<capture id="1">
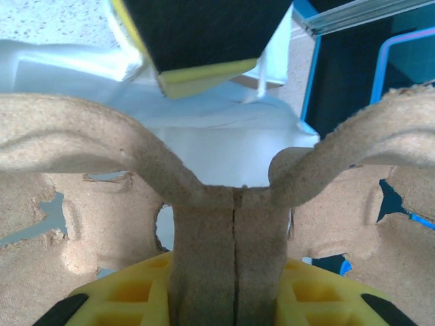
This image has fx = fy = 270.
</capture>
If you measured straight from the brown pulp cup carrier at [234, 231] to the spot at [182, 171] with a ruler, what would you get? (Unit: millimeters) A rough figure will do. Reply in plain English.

Measured point to point, the brown pulp cup carrier at [234, 231] and the spot at [182, 171] are 19 mm apart.

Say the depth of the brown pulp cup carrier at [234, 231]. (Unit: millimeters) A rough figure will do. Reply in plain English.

The range from the camera to the brown pulp cup carrier at [234, 231] is 65 mm.

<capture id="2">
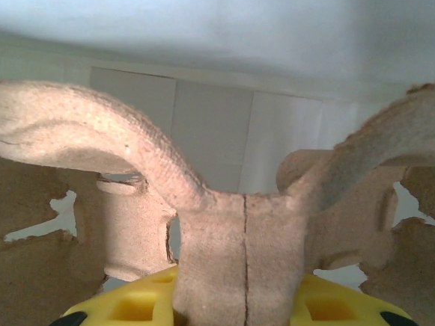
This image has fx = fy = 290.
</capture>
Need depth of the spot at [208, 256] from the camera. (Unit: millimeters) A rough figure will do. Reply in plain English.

The camera's distance to the spot at [208, 256] comes out to 64 mm.

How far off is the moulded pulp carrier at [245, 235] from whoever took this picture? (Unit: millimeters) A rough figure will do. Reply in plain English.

The camera sees the moulded pulp carrier at [245, 235] at a depth of 63 mm.

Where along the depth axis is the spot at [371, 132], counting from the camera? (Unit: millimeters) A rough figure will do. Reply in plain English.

The depth of the spot at [371, 132] is 61 mm.

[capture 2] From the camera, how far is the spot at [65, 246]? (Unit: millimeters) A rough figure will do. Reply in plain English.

Judging by eye, the spot at [65, 246] is 118 mm from the camera.

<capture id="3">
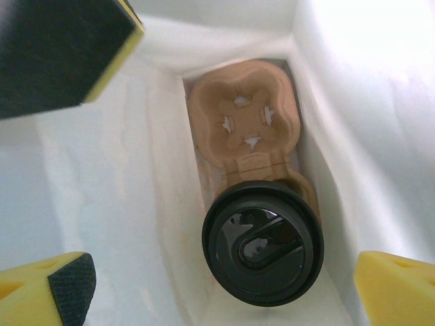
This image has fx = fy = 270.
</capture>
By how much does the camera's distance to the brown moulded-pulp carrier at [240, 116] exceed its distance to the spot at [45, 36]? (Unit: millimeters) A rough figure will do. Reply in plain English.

From the viewpoint, the brown moulded-pulp carrier at [240, 116] is farther than the spot at [45, 36] by approximately 243 mm.

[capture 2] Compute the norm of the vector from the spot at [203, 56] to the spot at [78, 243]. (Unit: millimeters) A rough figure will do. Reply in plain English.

The spot at [78, 243] lies at a distance from the spot at [203, 56] of about 186 mm.

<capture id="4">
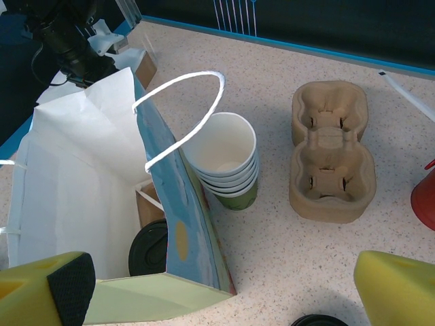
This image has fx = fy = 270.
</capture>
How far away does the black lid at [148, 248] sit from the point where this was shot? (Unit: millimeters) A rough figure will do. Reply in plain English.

The z-distance from the camera to the black lid at [148, 248] is 307 mm.

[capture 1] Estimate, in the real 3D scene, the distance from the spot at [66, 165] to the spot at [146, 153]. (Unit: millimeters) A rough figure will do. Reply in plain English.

Taking depth into account, the spot at [66, 165] and the spot at [146, 153] are 32 mm apart.

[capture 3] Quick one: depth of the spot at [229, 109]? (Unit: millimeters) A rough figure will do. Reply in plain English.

The distance between the lens and the spot at [229, 109] is 306 mm.

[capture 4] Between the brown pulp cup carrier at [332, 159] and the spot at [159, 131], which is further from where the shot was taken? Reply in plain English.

Comparing the spot at [159, 131] with the brown pulp cup carrier at [332, 159], the object at greater depth is the brown pulp cup carrier at [332, 159].

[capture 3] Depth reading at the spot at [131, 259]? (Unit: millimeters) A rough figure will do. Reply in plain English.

The spot at [131, 259] is at a depth of 153 mm.

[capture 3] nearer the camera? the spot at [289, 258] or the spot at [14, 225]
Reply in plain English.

Between the spot at [289, 258] and the spot at [14, 225], the one that comes first in depth is the spot at [14, 225].

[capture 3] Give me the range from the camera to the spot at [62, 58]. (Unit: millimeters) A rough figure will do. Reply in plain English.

The picture puts the spot at [62, 58] at a depth of 70 mm.

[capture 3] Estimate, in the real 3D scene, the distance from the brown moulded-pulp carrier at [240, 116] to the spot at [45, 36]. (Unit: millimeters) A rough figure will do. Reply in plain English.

The distance separating the brown moulded-pulp carrier at [240, 116] and the spot at [45, 36] is roughly 254 mm.

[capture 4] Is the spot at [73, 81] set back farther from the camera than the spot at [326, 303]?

Yes.

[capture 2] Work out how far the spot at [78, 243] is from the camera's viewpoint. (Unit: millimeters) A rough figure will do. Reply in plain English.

Judging by eye, the spot at [78, 243] is 119 mm from the camera.

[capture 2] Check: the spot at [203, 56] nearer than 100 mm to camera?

No.

